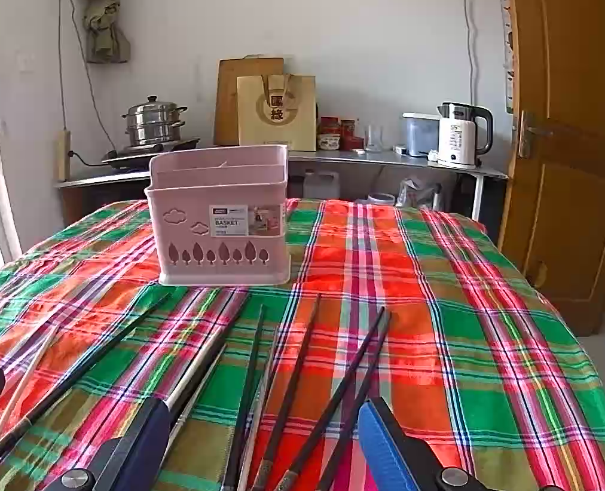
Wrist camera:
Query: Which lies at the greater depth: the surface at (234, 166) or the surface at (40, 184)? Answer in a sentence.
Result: I'd go with the surface at (40, 184).
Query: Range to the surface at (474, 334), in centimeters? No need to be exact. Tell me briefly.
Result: Maybe 30 cm.
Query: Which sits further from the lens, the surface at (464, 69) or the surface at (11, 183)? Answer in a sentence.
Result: That's the surface at (464, 69).
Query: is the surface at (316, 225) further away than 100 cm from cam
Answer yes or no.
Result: no
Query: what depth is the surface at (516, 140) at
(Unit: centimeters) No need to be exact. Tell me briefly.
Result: Maybe 119 cm.
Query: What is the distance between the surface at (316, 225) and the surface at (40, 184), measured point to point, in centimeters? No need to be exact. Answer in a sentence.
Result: They're about 135 cm apart.
